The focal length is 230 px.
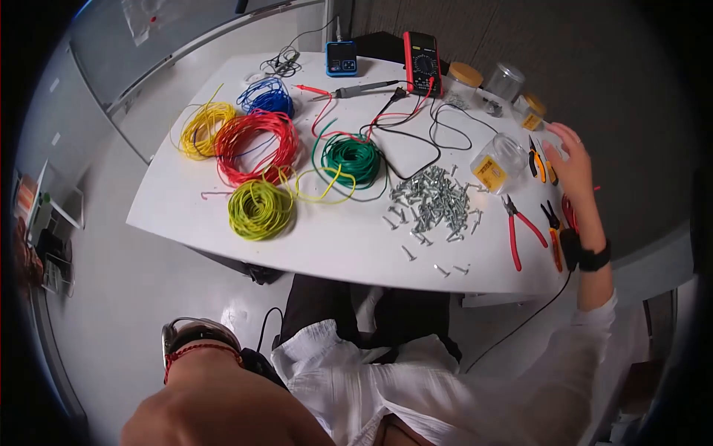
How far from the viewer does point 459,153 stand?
0.416 m

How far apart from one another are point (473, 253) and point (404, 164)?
0.193 m

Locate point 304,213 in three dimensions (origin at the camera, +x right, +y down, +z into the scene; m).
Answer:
(-0.085, -0.011, 0.338)

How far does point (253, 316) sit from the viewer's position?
879 mm

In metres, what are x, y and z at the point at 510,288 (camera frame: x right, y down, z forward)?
(0.262, 0.118, 0.322)

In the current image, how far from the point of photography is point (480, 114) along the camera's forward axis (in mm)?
481

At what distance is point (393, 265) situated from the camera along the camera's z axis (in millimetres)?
319

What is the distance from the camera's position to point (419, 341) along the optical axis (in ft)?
1.440

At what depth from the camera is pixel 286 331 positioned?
447 millimetres

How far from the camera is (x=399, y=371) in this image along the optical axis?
229 mm

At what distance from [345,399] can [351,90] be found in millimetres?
524

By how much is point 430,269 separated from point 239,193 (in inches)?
11.88

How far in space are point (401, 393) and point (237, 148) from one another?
1.500 ft

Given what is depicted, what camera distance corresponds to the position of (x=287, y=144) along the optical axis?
1.127 feet

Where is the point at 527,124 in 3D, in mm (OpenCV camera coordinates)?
(499, -288, 496)

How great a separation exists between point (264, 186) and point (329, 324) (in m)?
0.321

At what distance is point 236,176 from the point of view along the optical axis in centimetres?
31.6

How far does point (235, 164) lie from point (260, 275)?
62.6 centimetres
